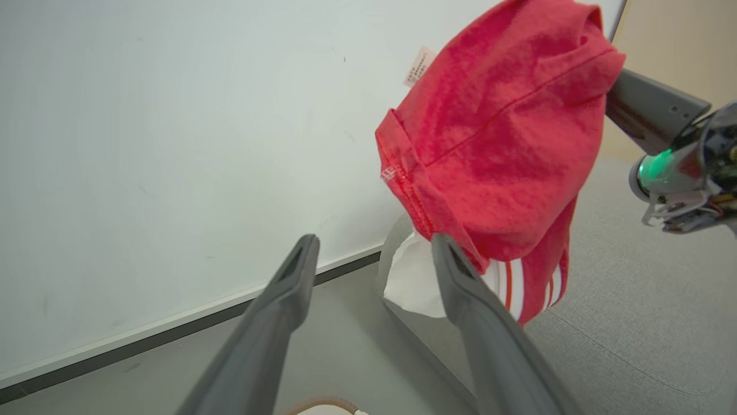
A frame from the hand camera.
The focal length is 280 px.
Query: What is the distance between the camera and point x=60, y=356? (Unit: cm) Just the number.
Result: 52.4
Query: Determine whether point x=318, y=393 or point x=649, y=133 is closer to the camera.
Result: point x=649, y=133
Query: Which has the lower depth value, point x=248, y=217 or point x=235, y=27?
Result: point x=235, y=27
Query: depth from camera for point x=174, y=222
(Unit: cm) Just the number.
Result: 55.5
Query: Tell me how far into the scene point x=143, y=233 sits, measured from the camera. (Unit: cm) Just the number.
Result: 53.0
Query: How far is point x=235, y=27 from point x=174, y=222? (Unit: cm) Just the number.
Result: 38.1
